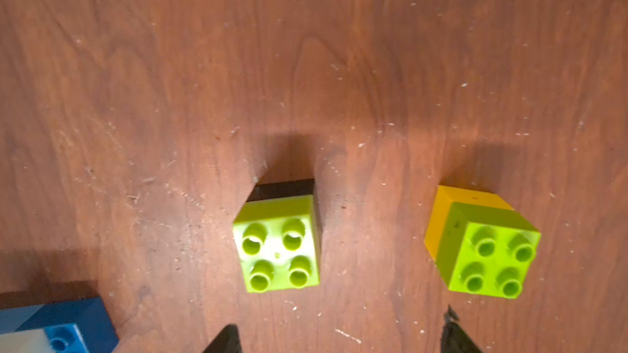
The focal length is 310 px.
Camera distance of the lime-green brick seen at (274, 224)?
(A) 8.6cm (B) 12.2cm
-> B
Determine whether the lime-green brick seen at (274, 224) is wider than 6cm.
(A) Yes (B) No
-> B
